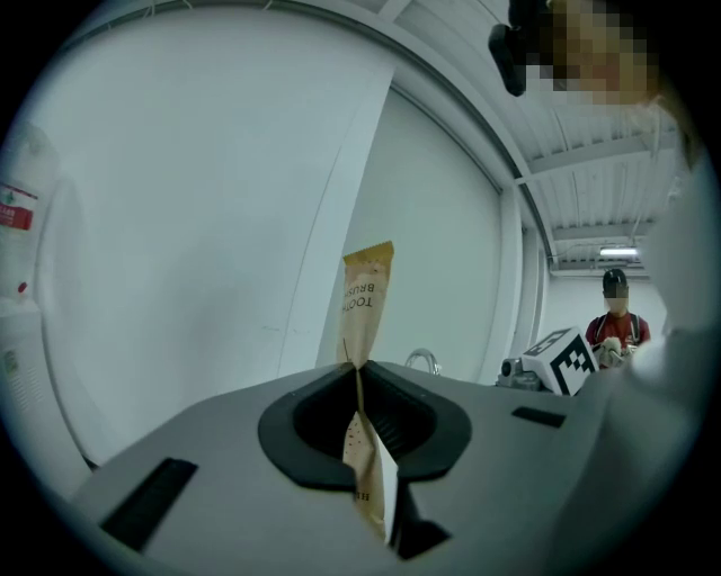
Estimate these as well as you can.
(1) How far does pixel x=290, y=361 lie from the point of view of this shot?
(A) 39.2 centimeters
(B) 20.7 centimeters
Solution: (A)
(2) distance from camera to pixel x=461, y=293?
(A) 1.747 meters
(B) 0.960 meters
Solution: (B)
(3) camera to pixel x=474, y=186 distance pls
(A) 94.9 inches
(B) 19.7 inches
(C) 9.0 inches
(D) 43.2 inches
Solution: (D)
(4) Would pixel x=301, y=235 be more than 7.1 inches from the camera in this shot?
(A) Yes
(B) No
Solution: (A)
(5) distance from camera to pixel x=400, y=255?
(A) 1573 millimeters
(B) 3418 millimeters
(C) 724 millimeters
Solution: (C)
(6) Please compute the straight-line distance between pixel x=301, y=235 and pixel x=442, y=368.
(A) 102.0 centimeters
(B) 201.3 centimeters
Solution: (A)
